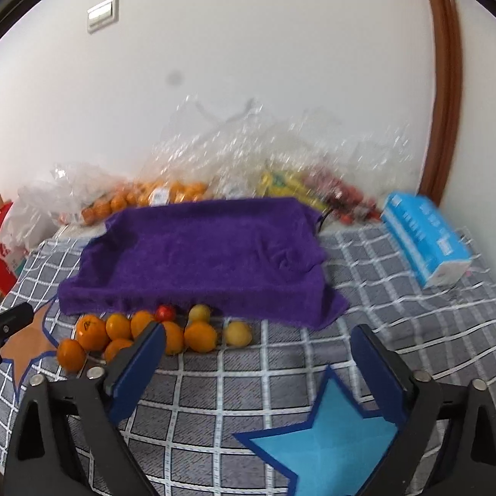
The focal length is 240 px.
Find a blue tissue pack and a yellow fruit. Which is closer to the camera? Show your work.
Blue tissue pack: at (425, 236), depth ≈ 26.0 cm
Yellow fruit: at (237, 332), depth ≈ 22.5 cm
Compare the depths: 22.5 < 26.0
Closer to the camera: yellow fruit
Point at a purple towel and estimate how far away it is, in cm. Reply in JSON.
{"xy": [199, 248], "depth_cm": 34.8}
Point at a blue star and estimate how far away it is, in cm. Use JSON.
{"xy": [329, 432], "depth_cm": 15.6}
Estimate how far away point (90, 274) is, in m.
0.276
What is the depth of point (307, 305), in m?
0.240
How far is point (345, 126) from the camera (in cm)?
43.2
